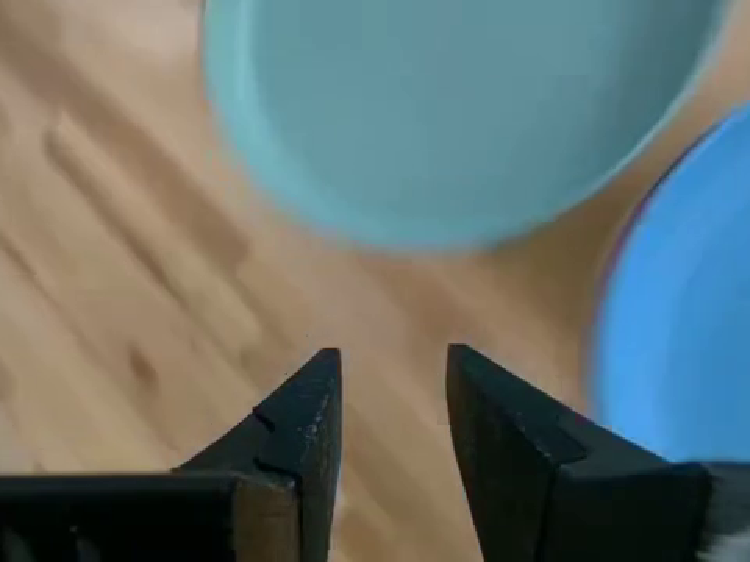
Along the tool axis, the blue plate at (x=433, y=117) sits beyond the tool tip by 122 mm.
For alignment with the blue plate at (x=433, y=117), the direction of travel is right.
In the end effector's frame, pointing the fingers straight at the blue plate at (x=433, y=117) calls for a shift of 24 mm right and 45 mm up.
